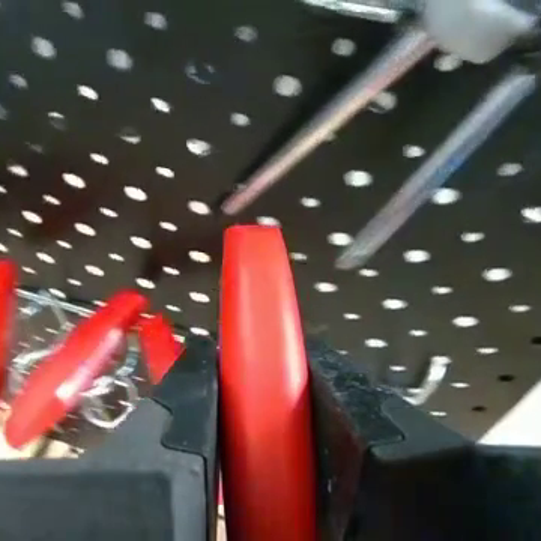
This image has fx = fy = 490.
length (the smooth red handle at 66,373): 75mm.
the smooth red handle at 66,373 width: 18mm.
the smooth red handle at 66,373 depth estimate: 182mm.
